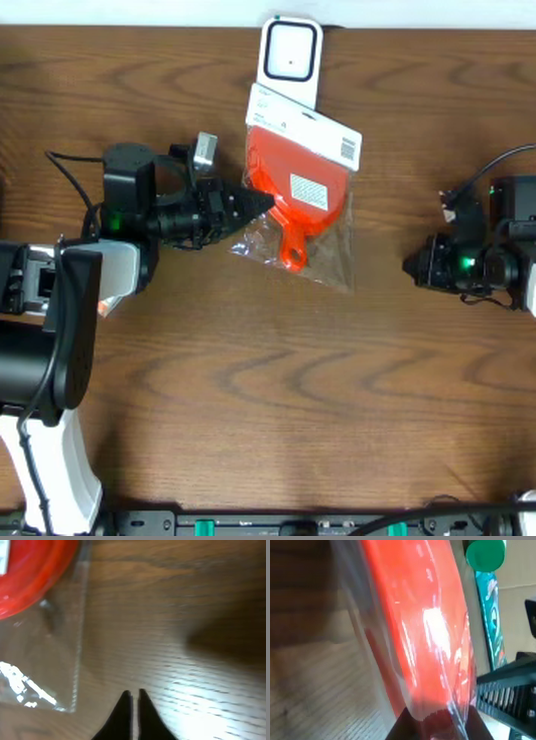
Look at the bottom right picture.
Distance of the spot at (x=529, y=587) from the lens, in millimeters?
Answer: ~794 mm
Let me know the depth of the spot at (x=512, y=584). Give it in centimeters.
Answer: ~80.9 cm
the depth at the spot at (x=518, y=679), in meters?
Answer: ~0.257 m
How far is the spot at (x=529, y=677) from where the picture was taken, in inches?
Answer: ~10.1 in
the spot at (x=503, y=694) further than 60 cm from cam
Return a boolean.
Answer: false
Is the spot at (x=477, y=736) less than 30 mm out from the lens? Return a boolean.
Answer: false
